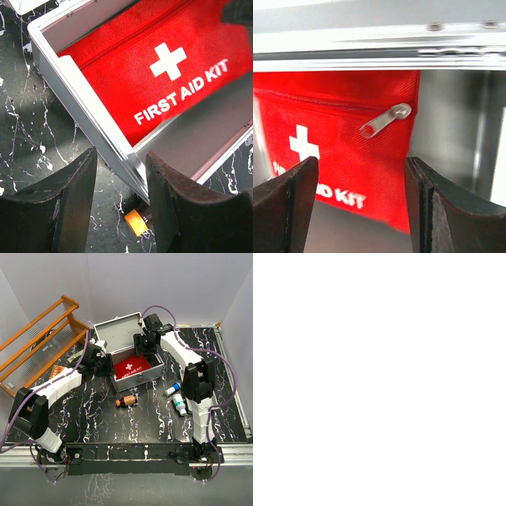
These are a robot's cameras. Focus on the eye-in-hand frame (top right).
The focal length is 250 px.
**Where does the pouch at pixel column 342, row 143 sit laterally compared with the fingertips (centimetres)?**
1.5 cm to the left

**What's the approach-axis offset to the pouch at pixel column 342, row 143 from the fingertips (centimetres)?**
3.1 cm

